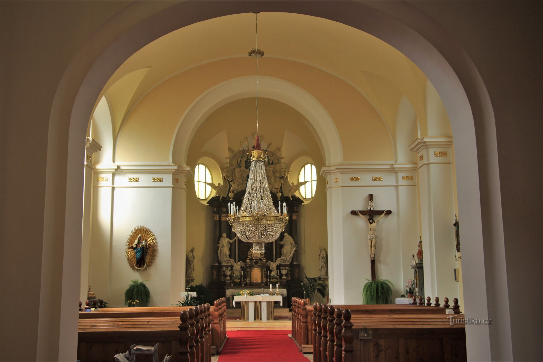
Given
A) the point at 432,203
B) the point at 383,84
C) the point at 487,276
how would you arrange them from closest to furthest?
the point at 487,276
the point at 432,203
the point at 383,84

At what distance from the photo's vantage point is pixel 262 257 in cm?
1712

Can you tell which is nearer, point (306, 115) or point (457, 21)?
point (457, 21)

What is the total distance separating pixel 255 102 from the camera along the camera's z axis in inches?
699

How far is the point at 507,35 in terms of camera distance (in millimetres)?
3781

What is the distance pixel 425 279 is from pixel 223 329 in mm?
4270

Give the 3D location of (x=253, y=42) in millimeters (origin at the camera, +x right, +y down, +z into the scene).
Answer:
(-416, -3213, 11781)

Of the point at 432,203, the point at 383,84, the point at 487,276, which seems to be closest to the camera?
the point at 487,276

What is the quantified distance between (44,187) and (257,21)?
8018 millimetres

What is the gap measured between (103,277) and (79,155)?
29.3ft

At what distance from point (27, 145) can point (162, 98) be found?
9.35 m

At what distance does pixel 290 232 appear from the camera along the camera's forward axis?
17.4 meters

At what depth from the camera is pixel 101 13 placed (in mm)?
3740

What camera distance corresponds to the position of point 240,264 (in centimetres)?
1703

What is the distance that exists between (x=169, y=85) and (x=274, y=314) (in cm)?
700

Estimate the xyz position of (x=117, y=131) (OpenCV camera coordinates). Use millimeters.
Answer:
(-3789, -1220, 12508)

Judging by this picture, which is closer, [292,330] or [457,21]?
[457,21]

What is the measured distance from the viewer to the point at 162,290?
1212 centimetres

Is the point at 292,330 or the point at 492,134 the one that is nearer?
the point at 492,134

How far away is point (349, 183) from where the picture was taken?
12.8 meters

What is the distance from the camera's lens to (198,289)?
15.4 meters

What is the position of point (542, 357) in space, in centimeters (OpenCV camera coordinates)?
(184, 120, 346)

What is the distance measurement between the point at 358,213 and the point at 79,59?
9.66 m
